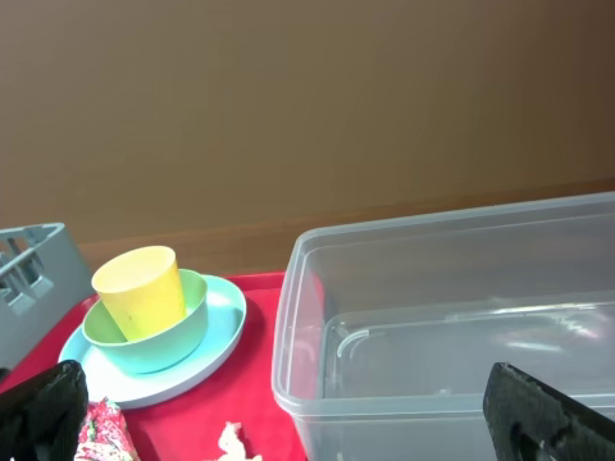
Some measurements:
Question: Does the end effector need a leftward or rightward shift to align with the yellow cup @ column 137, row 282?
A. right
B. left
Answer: B

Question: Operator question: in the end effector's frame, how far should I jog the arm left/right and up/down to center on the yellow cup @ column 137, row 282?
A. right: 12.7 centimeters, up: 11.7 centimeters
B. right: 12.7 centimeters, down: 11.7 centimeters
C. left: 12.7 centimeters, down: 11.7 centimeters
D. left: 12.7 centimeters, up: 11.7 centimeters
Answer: C

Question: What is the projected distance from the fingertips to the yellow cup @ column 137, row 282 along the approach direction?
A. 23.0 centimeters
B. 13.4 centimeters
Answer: A

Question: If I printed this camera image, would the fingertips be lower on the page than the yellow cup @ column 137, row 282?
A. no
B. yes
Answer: B

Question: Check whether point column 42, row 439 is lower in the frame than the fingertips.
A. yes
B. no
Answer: A

